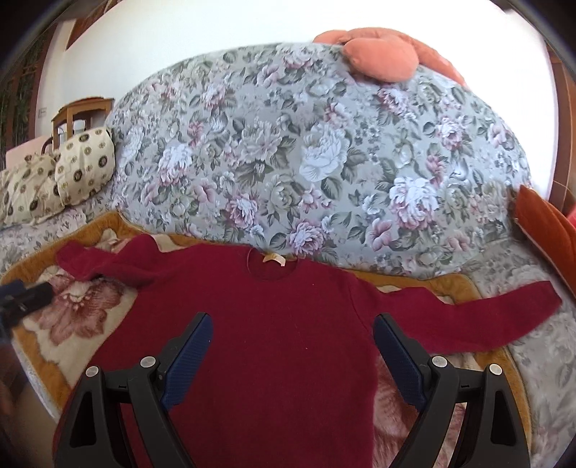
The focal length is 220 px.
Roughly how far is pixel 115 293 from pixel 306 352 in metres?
0.338

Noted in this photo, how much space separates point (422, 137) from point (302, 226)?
360 mm

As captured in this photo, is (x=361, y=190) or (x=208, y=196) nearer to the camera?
(x=361, y=190)

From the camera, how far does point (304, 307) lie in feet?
1.098

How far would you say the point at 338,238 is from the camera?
18.06 inches

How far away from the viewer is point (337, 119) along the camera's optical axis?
427 millimetres

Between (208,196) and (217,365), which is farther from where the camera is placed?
(208,196)

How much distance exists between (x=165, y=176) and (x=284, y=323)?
0.501m

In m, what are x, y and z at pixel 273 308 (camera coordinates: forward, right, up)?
(0.326, -0.024, -0.079)

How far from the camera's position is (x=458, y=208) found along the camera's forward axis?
1.299 ft

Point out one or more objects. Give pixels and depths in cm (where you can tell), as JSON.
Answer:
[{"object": "orange cushion", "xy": [547, 226]}, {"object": "floral backrest", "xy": [324, 154], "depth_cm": 45.1}, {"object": "pale label", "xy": [273, 257], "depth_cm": 44.7}, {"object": "fleecy blanket", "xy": [75, 331]}, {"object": "red sweater", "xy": [281, 324], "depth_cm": 30.0}]

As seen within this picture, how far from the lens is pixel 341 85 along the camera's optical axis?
39.6 centimetres

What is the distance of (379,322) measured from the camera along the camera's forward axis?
0.104 meters

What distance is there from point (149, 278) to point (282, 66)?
554 millimetres

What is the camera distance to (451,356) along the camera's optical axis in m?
0.248

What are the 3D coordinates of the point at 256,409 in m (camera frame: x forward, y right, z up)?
(0.188, -0.034, -0.158)

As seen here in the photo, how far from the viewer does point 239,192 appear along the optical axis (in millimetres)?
480
